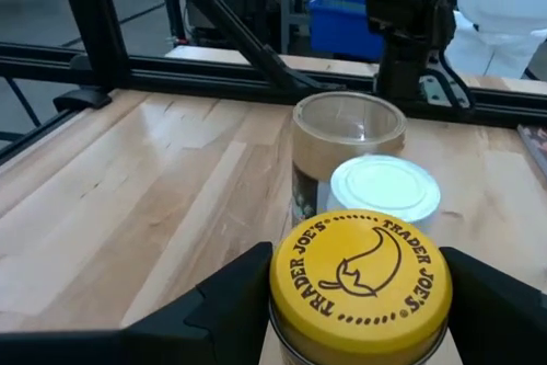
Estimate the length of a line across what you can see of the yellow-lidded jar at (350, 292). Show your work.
Actual span ≈ 4.4 cm
Endpoints: (270, 276), (447, 312)
Span in the image = √((447 - 270)² + (312 - 276)²) = 181 px
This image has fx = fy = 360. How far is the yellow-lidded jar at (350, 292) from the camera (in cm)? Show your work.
Distance = focal length · actual span / span in the image = 360 · 4.4 / 181 = 8.8 cm
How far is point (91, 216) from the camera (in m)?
0.272
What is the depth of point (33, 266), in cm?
23.2
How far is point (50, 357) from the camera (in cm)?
3.5
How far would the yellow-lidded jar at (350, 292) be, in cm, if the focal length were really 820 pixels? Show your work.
Distance = focal length · actual span / span in the image = 820 · 4.4 / 181 = 19.9 cm
